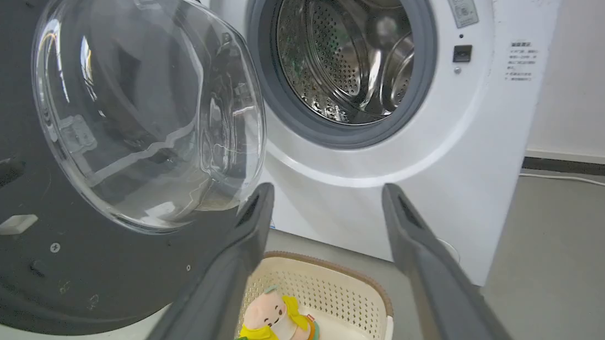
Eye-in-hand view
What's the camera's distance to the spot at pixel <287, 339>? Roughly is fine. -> 44 centimeters
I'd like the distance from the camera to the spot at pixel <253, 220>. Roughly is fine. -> 9 centimeters
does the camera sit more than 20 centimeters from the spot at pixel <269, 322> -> yes
